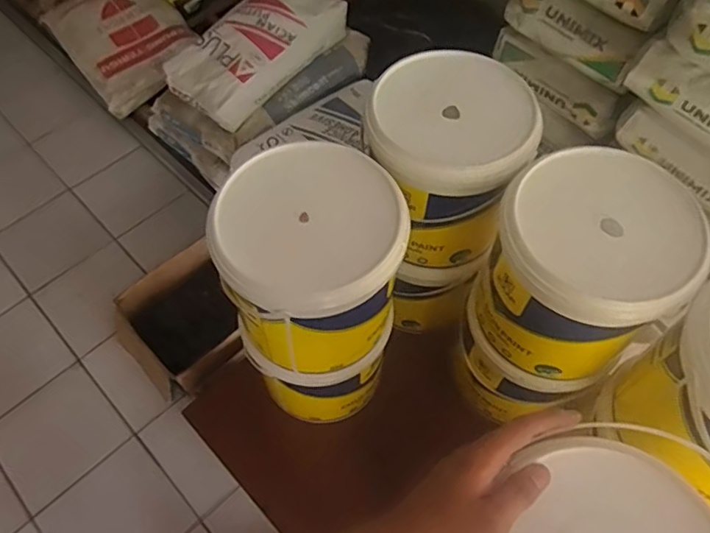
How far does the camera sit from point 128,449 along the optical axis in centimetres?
141.9

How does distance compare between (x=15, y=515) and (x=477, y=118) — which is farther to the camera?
(x=15, y=515)

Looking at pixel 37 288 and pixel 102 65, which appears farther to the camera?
pixel 102 65

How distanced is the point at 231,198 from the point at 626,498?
394 millimetres

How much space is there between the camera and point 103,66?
1.91 metres

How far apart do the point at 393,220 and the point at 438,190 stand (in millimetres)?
87

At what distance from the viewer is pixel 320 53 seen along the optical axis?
1654 mm

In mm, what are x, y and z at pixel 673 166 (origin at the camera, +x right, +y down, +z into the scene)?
(637, -199, 1115)

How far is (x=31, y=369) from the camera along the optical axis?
4.994 feet

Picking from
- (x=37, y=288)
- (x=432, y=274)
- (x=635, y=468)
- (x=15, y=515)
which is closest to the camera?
(x=635, y=468)

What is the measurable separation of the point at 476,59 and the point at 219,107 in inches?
40.85

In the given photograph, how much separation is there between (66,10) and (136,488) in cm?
172.3

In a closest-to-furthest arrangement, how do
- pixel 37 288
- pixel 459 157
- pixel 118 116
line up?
1. pixel 459 157
2. pixel 37 288
3. pixel 118 116

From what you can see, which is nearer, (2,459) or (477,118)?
(477,118)

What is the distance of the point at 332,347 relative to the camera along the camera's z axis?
61.9cm

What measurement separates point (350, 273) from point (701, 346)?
0.29 m

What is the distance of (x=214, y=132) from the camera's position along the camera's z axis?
1657 millimetres

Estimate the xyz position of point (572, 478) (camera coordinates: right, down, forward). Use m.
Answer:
(0.154, 0.151, 0.396)

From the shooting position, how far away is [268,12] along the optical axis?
59.30 inches

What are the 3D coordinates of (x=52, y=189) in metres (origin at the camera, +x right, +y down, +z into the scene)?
(-0.986, -0.251, 1.818)

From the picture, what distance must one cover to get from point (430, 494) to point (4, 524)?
1376mm

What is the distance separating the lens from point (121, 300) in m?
1.51

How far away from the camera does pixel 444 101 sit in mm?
600
